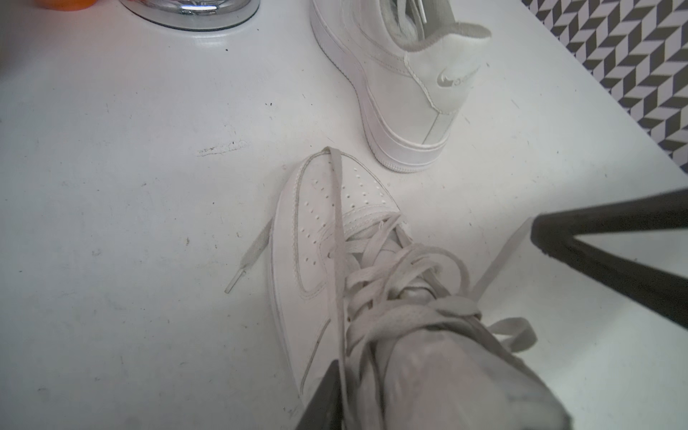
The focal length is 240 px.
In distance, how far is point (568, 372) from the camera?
0.20 metres

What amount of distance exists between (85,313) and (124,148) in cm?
12.4

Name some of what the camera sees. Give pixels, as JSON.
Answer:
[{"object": "loose laces", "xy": [371, 282]}, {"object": "padded tongue", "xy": [446, 371]}]

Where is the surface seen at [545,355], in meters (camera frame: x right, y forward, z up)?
(0.158, 0.206, -0.102)

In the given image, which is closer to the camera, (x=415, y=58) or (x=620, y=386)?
(x=415, y=58)

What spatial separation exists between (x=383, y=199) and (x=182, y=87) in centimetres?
22.9

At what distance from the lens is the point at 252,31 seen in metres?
0.29

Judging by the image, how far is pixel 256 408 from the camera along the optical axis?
151mm

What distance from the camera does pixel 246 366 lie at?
6.23 inches

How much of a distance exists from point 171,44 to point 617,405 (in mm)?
529

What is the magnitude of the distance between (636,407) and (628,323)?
0.07 m

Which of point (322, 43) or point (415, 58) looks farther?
point (322, 43)

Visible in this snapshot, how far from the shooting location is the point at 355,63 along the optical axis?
253 mm

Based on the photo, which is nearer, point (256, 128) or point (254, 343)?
point (254, 343)

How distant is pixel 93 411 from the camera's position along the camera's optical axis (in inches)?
5.36

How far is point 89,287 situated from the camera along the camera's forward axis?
15.8cm

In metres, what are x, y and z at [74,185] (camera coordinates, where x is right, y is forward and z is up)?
(-0.215, 0.181, 0.030)

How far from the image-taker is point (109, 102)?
0.21m
